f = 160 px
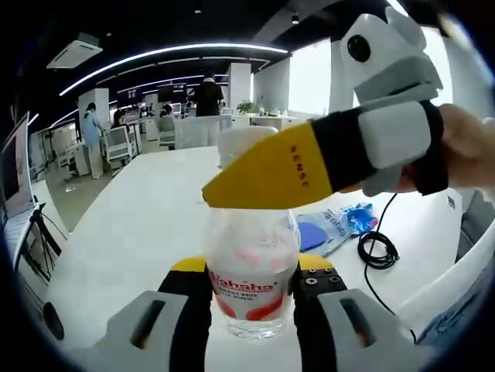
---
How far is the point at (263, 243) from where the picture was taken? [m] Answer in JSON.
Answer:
{"estimate_m": 0.07}
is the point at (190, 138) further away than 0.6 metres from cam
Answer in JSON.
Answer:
{"estimate": true}
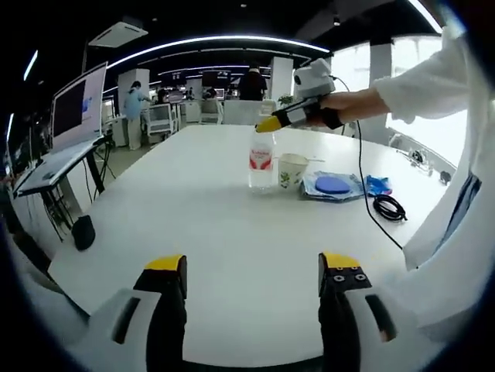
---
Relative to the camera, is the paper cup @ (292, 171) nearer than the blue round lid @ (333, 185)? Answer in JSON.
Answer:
{"estimate": true}
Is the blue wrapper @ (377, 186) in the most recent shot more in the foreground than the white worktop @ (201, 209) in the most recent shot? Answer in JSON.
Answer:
{"estimate": false}
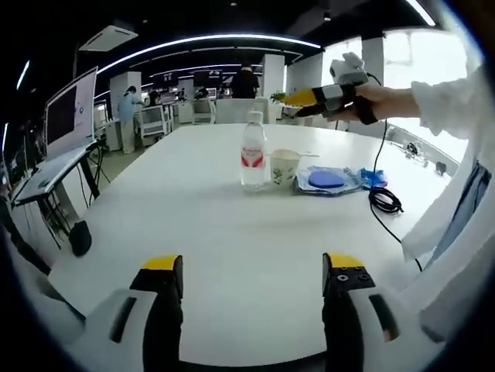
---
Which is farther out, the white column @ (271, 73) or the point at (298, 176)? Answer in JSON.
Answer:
{"estimate": "white column @ (271, 73)"}
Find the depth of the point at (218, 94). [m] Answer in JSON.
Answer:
{"estimate_m": 3.18}
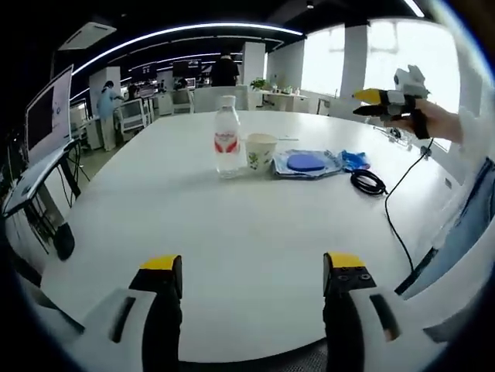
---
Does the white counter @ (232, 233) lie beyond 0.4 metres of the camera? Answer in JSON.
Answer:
{"estimate": false}
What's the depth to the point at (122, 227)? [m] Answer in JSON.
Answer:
{"estimate_m": 0.22}
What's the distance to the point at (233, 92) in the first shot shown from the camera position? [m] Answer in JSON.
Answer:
{"estimate_m": 5.10}
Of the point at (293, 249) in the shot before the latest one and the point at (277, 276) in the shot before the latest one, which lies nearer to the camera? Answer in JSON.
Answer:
{"estimate": "point at (277, 276) in the shot before the latest one"}
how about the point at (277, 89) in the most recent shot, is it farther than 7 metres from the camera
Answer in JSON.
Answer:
{"estimate": false}
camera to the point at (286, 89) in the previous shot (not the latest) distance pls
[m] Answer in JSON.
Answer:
{"estimate_m": 5.41}
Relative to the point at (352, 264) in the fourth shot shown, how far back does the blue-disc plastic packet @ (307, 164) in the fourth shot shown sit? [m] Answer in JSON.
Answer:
{"estimate_m": 0.33}
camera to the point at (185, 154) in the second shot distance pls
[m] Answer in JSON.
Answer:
{"estimate_m": 0.58}
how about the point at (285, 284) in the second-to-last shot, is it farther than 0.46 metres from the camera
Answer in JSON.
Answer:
{"estimate": false}
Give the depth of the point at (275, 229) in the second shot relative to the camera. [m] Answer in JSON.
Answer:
{"estimate_m": 0.29}
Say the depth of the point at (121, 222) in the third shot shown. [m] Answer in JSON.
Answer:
{"estimate_m": 0.26}
